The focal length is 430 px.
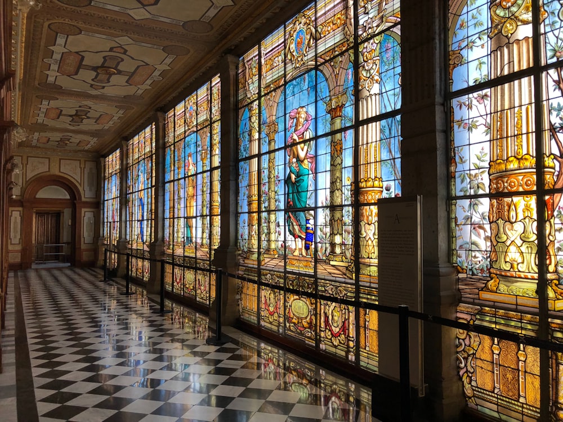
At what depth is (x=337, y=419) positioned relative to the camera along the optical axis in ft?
13.9

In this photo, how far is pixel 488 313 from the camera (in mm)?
4008

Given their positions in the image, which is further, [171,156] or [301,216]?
[171,156]

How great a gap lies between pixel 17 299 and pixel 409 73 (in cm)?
1195

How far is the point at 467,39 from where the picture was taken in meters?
4.26

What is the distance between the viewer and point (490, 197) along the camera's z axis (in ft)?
13.2

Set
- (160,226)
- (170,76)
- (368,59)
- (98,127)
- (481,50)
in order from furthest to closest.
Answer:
(98,127), (160,226), (170,76), (368,59), (481,50)

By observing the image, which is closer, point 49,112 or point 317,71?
point 317,71

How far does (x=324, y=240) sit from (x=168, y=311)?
5305mm

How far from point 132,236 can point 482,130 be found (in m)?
14.9

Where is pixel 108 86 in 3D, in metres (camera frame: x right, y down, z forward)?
(-4.70, -3.37, 11.80)

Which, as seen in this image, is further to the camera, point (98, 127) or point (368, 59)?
point (98, 127)

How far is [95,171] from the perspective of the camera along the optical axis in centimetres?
2278

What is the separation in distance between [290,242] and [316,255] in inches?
29.4

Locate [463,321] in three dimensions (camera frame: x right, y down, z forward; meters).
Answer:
(1.78, 1.08, 4.26)

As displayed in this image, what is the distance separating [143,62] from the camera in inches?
393

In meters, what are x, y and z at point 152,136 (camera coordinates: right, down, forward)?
(-4.19, -2.43, 14.15)

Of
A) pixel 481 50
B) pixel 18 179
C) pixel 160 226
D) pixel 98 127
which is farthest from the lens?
pixel 18 179

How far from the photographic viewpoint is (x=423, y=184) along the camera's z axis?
14.5 ft

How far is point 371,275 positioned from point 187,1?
5.39 metres

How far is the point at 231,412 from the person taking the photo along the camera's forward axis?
441cm

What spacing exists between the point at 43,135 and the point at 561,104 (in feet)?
63.2

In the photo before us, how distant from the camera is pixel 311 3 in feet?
21.5
